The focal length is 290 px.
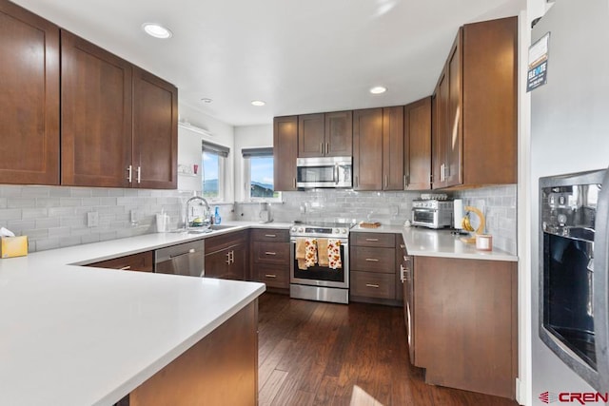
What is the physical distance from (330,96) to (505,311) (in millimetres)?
2415

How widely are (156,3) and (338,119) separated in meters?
2.40

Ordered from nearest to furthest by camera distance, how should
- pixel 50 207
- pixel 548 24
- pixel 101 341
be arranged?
pixel 101 341, pixel 548 24, pixel 50 207

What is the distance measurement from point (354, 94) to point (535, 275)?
8.24 feet

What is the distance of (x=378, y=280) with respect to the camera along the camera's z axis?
3240 mm

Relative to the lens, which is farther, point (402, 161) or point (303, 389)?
point (402, 161)

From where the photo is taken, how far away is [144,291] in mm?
1040

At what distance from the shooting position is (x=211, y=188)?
400cm

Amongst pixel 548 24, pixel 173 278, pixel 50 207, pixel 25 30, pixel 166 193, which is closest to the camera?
pixel 548 24

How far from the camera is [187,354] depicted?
75 cm

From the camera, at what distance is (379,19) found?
5.59 feet

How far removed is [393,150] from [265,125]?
6.31 ft

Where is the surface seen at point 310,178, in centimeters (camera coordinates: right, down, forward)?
(8, -32, 374)

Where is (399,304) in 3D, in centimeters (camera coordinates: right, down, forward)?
(106, 114, 323)

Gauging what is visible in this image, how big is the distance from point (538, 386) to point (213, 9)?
2.18 meters

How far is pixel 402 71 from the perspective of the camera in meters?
2.43

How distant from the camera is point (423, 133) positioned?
3.16 meters

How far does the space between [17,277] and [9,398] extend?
1144 mm

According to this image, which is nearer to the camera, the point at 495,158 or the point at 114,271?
the point at 114,271

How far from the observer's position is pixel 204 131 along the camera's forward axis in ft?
11.8

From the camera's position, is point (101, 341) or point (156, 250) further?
point (156, 250)

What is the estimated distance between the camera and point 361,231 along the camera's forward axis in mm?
3318

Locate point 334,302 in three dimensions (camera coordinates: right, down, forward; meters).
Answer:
(0.35, 1.16, 3.34)
